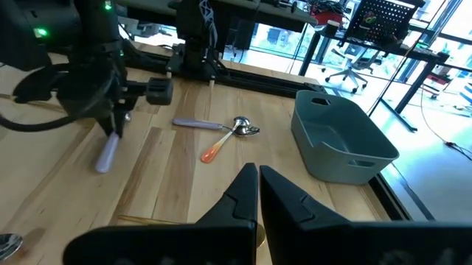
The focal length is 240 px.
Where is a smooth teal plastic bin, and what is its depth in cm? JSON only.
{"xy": [328, 116], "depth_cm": 55.3}
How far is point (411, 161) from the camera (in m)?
2.25
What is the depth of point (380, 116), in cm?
294.9
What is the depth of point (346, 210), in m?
0.38
